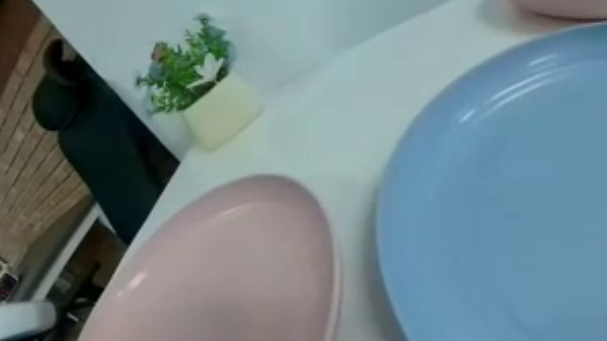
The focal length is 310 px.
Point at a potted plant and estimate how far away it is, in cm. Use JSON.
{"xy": [193, 84], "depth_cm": 43.2}
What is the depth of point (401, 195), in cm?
15.1
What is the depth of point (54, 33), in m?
0.71
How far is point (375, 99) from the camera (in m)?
0.30
